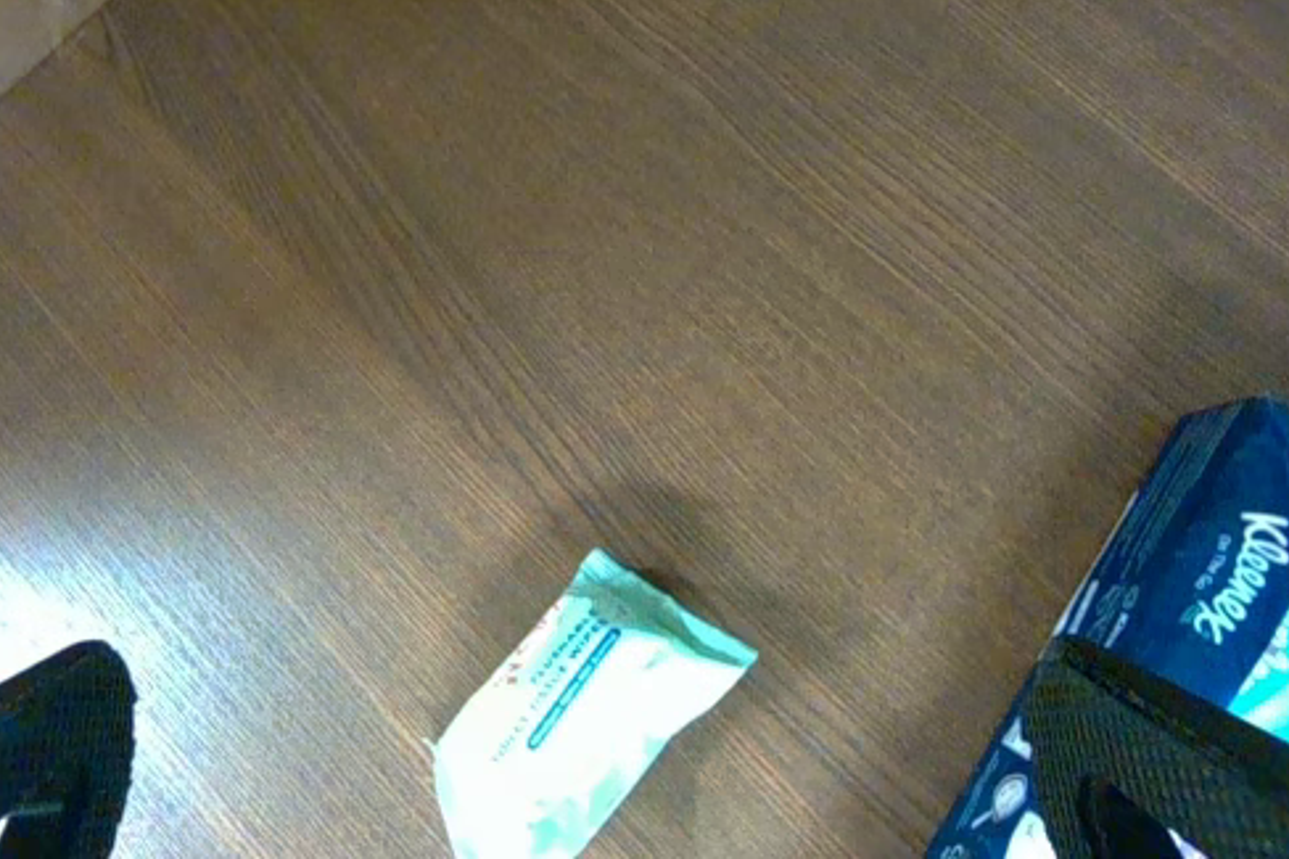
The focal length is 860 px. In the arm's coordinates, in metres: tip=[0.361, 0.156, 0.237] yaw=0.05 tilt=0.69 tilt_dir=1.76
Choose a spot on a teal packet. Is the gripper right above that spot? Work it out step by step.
Teal packet: at (619, 670)
Going straight down, the gripper lands at: (673, 618)
Error right in the picture ≈ -0.018 m
Error up in the picture ≈ -0.017 m
Picture right, in the arm's axes = (cos(yaw), sin(yaw)) = (cos(0.05), sin(0.05)) = (0.999, 0.050)
Picture up, in the arm's axes = (-sin(yaw), cos(yaw)) = (-0.050, 0.999)
Move = error right · picture right + error up · picture up = -0.018 · (0.999, 0.050) + (-0.017) · (-0.050, 0.999) = (-0.017, -0.018) m
Goal = tip + move = (0.361, 0.156) + (-0.017, -0.018) = (0.344, 0.138) m
Length of the move = √((-0.017)² + (-0.018)²) = 0.025 m
Lined up (within 0.02 m)? 0.025 ≥ 0.02, so no
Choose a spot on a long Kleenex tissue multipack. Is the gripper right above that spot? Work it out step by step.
Long Kleenex tissue multipack: at (1263, 590)
Going straight down, the gripper lands at: (673, 618)
Error right in the picture ≈ 0.180 m
Error up in the picture ≈ 0.011 m
Picture right, in the arm's axes = (cos(yaw), sin(yaw)) = (cos(0.05), sin(0.05)) = (0.999, 0.050)
Picture up, in the arm's axes = (-sin(yaw), cos(yaw)) = (-0.050, 0.999)
Move = error right · picture right + error up · picture up = 0.180 · (0.999, 0.050) + 0.011 · (-0.050, 0.999) = (0.179, 0.020) m
Goal = tip + move = (0.361, 0.156) + (0.179, 0.020) = (0.540, 0.176) m
Length of the move = √(0.179² + 0.020²) = 0.180 m
Lined up (within 0.02 m)? 0.180 ≥ 0.02, so no
